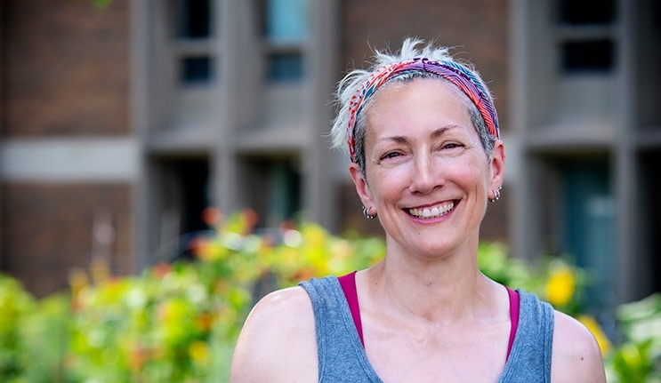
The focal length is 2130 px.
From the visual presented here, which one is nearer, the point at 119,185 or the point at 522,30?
the point at 522,30

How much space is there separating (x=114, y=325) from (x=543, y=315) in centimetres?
796

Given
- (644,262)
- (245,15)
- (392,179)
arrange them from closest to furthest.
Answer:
1. (392,179)
2. (644,262)
3. (245,15)

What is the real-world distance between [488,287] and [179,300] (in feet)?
22.9

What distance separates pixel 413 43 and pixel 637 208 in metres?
13.7

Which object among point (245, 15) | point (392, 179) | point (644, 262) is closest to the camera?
point (392, 179)

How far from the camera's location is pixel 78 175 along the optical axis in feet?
78.3

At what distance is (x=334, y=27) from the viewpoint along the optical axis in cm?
2079

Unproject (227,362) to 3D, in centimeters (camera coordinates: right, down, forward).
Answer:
(-51, 84, 1045)

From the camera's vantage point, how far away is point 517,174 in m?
19.4

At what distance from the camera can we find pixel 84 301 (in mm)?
13532

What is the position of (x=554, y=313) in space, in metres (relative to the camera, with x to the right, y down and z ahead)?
(0.48, 0.26, 4.58)

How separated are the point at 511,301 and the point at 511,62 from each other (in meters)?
14.8

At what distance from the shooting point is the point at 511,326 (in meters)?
4.54

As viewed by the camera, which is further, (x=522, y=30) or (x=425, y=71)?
(x=522, y=30)

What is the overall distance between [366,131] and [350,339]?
1.56 feet

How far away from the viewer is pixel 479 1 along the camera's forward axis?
1975 cm

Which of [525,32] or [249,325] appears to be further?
[525,32]

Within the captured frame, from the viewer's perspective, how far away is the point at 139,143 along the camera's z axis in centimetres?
2261

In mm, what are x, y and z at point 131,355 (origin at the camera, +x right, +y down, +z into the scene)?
(-1085, 892, 11585)

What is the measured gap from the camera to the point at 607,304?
18989 mm

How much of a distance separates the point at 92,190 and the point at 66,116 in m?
0.89

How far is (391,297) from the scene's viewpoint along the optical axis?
15.1ft
